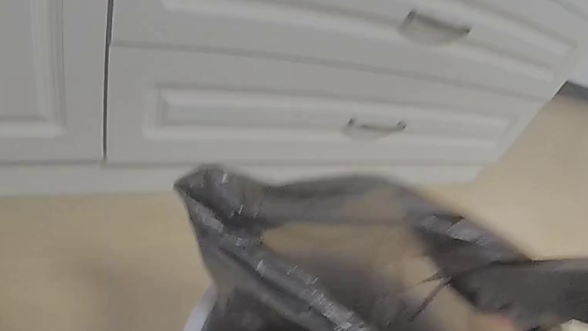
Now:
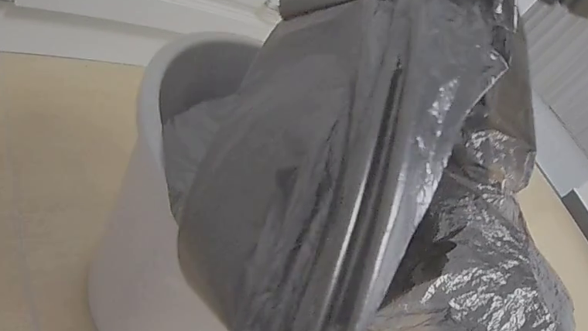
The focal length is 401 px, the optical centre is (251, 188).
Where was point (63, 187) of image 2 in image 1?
out of view
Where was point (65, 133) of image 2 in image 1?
[162, 276]
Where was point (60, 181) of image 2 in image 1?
[157, 326]
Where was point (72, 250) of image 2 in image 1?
out of view
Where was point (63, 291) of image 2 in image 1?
out of view
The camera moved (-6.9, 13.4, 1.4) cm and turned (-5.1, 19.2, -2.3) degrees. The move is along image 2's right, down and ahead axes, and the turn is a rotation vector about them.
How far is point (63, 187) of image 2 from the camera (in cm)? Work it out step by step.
Match in image 1: out of view, so can't triangulate
Depth by eye ≈ 41.7 cm
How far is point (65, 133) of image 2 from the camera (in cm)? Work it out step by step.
Match in image 1: (162, 276)
Lens distortion: too large to triangulate
Depth by eye ≈ 46.1 cm
